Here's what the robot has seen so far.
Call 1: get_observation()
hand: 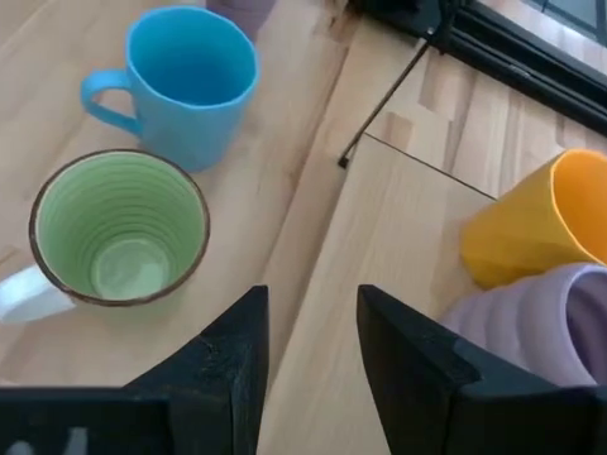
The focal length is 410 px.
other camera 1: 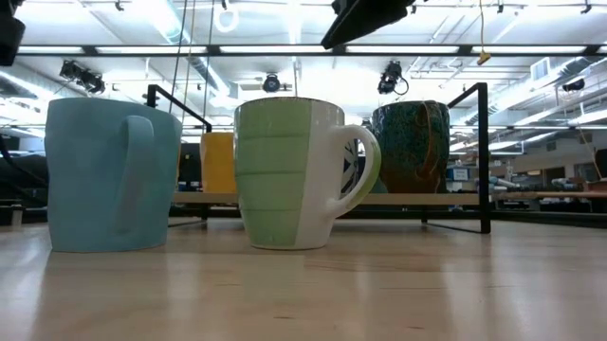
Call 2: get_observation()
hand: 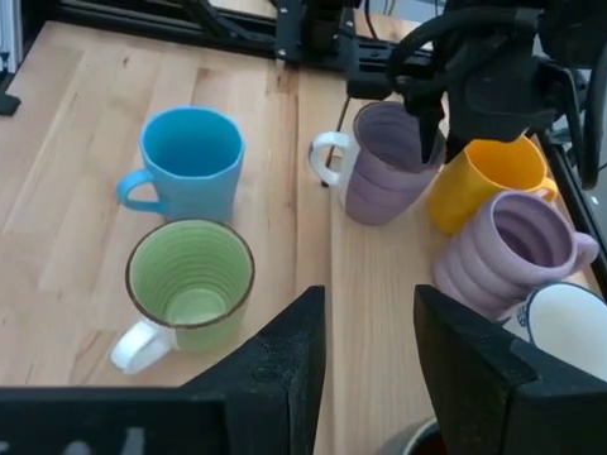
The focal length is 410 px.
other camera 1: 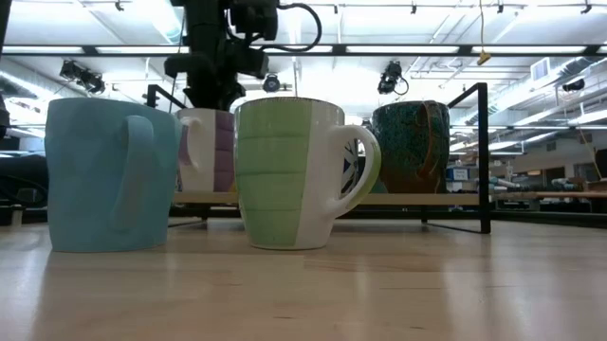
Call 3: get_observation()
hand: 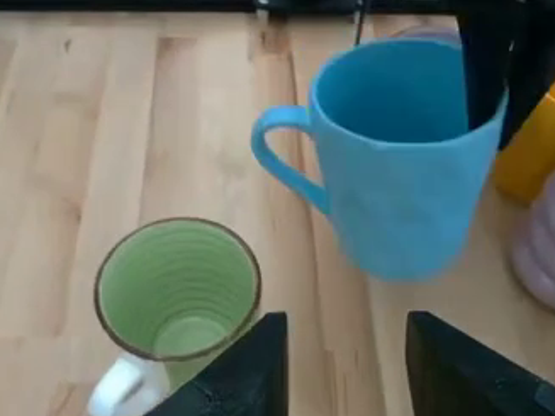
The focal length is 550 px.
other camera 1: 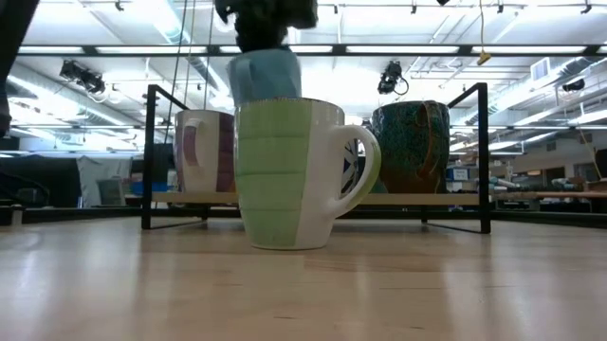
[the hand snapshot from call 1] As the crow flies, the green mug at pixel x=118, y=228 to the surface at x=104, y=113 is 8.4 cm.
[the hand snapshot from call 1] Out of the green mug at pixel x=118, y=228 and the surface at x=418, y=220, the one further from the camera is the surface at x=418, y=220.
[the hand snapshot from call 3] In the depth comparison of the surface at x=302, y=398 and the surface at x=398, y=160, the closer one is the surface at x=398, y=160.
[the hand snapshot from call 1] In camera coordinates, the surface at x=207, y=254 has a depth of 32.1 cm.
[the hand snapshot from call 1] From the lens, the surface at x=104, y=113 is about 28.6 cm away.
